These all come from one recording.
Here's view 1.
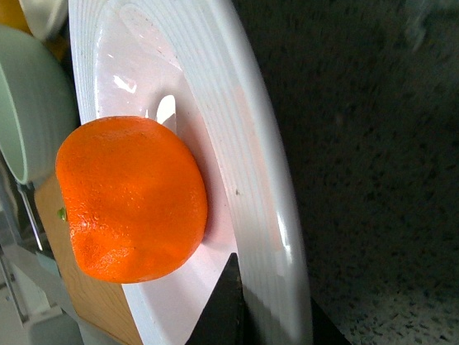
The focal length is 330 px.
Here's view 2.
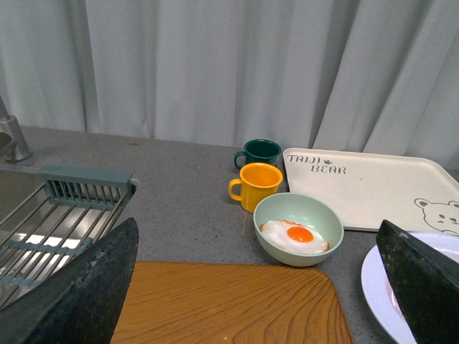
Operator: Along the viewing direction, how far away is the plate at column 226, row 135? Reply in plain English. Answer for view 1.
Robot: About 6.9 cm.
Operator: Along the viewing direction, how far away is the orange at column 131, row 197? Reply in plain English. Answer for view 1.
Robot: Around 12.5 cm.
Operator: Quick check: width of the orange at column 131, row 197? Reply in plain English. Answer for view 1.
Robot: Roughly 5.6 cm.
